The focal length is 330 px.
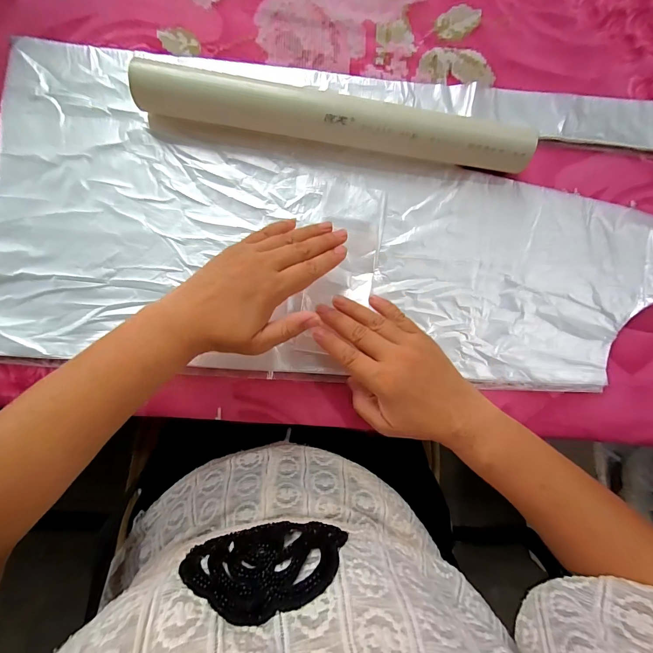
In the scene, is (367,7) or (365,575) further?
(367,7)

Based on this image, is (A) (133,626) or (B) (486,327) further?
(B) (486,327)

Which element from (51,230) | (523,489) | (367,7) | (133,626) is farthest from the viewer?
(367,7)

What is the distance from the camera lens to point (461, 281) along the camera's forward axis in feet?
1.06

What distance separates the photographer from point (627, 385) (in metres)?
0.32

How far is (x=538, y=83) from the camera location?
336 mm

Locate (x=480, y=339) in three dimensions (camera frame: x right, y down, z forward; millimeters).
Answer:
(148, 13, 318)

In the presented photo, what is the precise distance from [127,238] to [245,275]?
0.488 ft

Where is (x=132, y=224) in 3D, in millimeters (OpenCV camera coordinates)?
(-180, -95, 305)

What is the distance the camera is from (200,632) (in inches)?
6.59

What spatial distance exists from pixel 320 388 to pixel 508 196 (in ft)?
0.87

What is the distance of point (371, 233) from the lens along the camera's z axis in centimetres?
31.1

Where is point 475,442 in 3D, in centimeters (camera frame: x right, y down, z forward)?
(11.3, 8.9, 25.1)

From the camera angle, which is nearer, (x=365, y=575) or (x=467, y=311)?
(x=365, y=575)

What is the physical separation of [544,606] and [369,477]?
0.506ft

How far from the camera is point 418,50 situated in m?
0.34

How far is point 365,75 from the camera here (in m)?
0.33

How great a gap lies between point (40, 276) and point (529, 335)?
0.46 m

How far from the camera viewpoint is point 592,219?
0.33 metres

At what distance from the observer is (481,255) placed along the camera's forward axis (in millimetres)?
325

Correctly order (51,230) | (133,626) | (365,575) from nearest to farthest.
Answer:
(133,626) < (365,575) < (51,230)

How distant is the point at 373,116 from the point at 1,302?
1.200 feet

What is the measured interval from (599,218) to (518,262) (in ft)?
0.31
